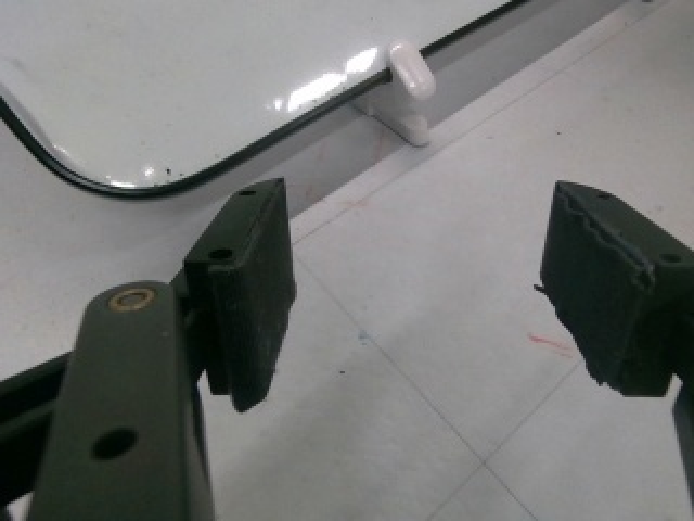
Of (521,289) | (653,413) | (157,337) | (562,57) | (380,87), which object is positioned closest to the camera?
(157,337)

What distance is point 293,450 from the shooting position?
129mm

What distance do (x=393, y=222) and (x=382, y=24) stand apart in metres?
0.07

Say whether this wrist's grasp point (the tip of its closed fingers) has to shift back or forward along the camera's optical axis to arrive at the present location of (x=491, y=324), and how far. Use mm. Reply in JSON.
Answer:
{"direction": "forward", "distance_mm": 38}

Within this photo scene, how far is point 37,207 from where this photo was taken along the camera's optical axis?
186mm

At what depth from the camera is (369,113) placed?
200 millimetres

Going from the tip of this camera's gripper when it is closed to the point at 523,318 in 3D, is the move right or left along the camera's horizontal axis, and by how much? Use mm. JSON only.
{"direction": "right", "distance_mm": 41}

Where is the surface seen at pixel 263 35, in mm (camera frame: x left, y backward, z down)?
(26, -152, -71)

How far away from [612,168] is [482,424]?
0.12 m

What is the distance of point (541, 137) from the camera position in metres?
0.19

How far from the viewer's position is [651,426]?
0.12 meters

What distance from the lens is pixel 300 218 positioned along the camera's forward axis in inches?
6.84

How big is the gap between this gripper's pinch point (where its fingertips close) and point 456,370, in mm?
51

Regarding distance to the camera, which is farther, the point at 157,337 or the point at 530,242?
the point at 530,242

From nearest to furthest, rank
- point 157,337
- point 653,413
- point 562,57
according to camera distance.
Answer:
point 157,337 → point 653,413 → point 562,57

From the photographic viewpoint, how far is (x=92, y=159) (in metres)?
0.14

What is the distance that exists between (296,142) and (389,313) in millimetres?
87

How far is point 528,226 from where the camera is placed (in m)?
0.16

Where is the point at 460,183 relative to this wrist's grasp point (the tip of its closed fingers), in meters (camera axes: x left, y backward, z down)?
(-0.029, -0.071, -0.025)

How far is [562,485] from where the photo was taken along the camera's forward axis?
118 mm

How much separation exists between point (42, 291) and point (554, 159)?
191 mm

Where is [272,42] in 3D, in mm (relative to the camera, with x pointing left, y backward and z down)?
(24, -153, -70)

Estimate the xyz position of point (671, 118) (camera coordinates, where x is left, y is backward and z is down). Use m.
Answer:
(-0.140, -0.191, -0.062)

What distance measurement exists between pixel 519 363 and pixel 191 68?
0.13 m

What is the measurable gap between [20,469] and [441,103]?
0.19 meters

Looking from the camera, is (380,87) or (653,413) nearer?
(653,413)

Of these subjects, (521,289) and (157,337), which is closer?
(157,337)
